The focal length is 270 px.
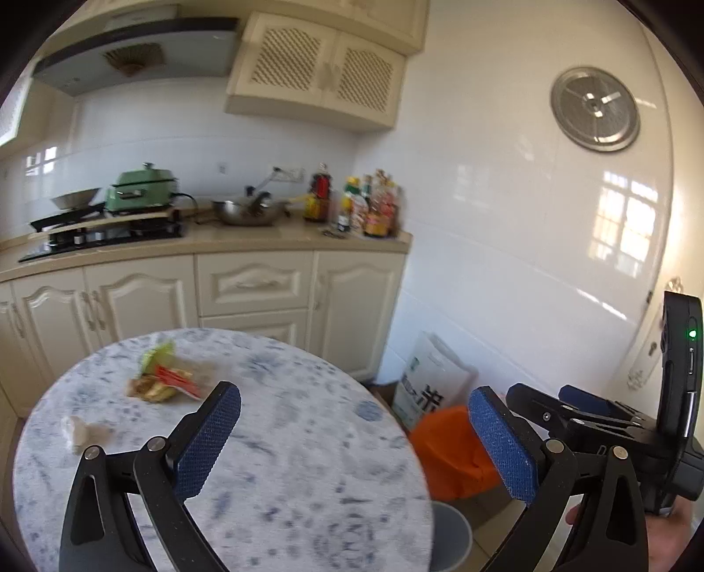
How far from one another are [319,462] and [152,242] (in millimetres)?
788

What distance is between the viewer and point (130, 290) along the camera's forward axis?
643 millimetres

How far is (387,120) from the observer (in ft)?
3.47

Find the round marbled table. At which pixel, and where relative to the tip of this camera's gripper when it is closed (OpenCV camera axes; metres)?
(273, 440), offset (-0.094, 0.122, 0.159)

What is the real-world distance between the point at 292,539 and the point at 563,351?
771 millimetres

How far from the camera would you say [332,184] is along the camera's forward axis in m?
1.40

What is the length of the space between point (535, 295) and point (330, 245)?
27.15 inches

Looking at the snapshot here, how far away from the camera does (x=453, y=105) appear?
2.591 ft

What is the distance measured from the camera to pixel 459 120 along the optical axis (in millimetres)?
788

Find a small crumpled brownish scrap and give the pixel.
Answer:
(84, 434)

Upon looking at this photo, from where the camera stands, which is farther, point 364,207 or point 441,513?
point 364,207

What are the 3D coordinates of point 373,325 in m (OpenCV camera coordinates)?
(0.090, 0.080, 1.231)

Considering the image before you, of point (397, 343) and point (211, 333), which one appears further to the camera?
point (397, 343)

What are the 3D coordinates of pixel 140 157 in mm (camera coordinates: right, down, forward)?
(-987, -697, 837)

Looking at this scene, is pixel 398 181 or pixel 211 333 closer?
pixel 211 333

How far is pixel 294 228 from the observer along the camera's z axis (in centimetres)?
105.0

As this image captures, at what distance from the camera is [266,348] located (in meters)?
0.45

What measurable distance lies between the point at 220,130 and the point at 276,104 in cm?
33.6

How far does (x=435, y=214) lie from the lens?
0.97 m
